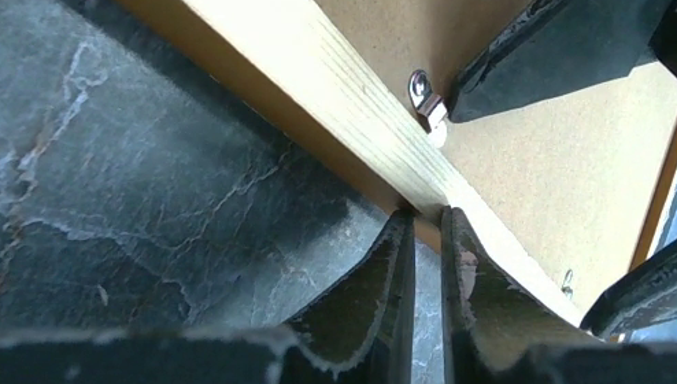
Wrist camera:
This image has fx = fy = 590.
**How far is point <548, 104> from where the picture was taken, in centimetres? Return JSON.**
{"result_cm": 20.2}

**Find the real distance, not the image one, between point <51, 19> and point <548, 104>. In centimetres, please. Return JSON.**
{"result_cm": 16.2}

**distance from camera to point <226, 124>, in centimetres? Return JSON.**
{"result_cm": 11.4}

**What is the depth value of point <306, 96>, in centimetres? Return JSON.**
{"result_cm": 10.0}

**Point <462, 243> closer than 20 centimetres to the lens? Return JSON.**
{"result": true}

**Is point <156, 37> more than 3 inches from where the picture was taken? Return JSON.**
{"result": true}

